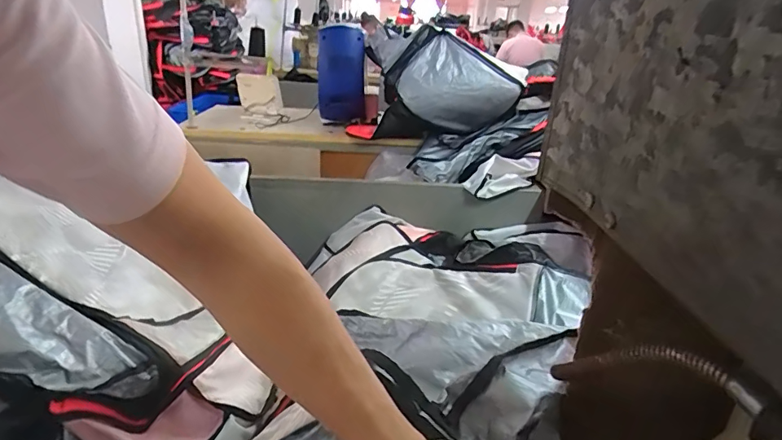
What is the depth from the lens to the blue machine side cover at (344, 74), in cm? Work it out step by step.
Opposite edges: (340, 23), (341, 123)
True span across the line of sight ≈ 36.4 cm
Span in pixels = sqrt((341 - 340)^2 + (123 - 23)^2) = 100 px
Focal length ≈ 460 px
Distance = focal length * true span / span in pixels = 460 * 36.4 / 100 = 167.4 cm
